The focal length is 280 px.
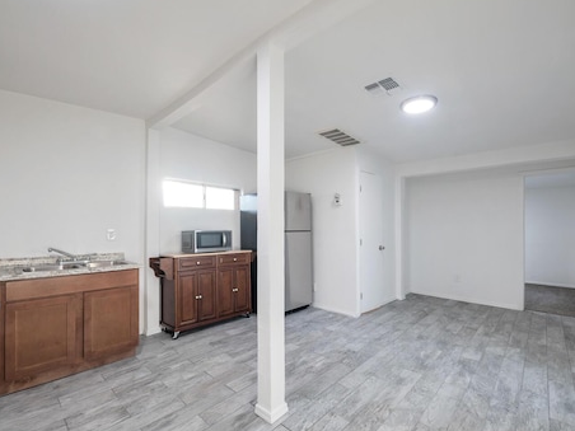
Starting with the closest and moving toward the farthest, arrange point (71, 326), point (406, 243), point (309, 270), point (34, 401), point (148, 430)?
point (148, 430) < point (34, 401) < point (71, 326) < point (309, 270) < point (406, 243)

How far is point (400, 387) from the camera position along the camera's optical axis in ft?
6.94

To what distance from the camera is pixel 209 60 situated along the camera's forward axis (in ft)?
7.41

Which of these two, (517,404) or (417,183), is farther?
(417,183)

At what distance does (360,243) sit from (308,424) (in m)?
2.66

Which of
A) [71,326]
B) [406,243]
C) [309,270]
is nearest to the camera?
[71,326]

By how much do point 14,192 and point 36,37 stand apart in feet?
4.78

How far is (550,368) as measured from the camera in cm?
238

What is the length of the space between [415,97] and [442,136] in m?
1.25

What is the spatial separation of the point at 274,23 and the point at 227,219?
281 cm

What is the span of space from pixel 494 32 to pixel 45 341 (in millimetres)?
3864

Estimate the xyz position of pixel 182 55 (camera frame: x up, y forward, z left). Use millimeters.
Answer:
(1153, 2201, 763)

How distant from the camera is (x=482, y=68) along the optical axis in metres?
2.16

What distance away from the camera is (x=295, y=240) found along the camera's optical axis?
414 cm

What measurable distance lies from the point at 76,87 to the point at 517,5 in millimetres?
3308

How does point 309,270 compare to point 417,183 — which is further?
point 417,183

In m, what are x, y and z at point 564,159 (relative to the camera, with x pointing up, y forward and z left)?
(0.70, 3.67, -3.60)

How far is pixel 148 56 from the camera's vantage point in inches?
87.4

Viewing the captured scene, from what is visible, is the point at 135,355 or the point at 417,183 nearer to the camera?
the point at 135,355

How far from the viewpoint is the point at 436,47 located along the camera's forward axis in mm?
1972

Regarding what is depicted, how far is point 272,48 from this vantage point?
1.93 meters

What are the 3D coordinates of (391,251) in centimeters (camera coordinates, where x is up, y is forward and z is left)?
(-66, 487, -182)

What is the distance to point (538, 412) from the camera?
179cm
